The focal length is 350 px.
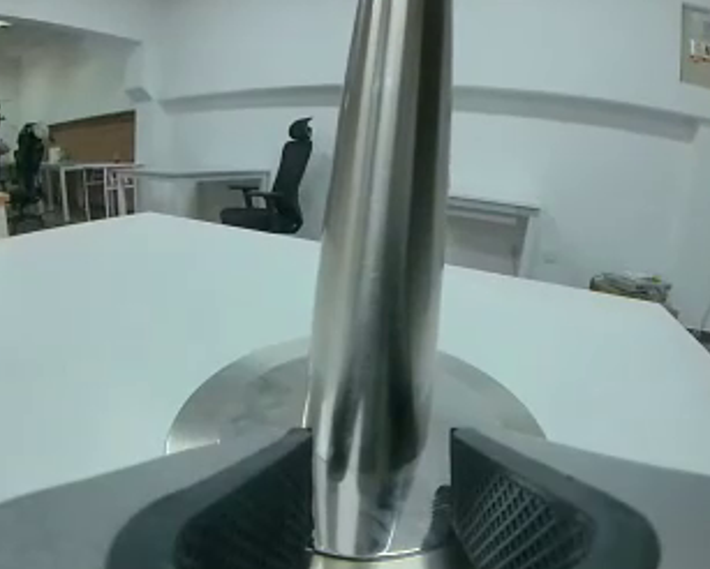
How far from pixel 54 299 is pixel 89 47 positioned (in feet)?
17.45

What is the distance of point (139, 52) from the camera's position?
290.4 cm

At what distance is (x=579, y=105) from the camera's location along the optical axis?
180.3 cm

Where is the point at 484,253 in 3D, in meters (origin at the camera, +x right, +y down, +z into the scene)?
(0.931, -0.219, 2.395)

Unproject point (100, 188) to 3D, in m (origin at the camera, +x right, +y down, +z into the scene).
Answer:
(-3.021, -1.084, 3.537)

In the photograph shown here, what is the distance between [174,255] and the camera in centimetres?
41.4

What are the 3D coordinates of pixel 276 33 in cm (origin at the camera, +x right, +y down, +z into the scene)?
(-67.9, -207.1, 245.3)

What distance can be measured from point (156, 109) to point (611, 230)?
438.4cm

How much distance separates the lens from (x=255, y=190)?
8.462 feet

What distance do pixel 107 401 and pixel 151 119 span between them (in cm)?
422.7

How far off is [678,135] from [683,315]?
1.24 m

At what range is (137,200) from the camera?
12.210 feet

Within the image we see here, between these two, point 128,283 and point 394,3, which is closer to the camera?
point 394,3

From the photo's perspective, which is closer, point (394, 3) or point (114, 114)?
point (394, 3)

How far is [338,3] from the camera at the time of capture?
217.4cm

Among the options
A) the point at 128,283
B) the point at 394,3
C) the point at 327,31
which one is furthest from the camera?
the point at 327,31

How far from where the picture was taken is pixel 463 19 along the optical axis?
6.168 feet

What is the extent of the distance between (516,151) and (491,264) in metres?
0.82

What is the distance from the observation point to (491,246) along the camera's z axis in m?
2.36

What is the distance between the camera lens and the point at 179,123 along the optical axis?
322.7 centimetres

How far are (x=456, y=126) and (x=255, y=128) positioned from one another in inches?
69.49

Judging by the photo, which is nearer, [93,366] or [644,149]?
[93,366]

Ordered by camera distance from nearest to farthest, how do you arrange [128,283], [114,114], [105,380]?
[105,380]
[128,283]
[114,114]
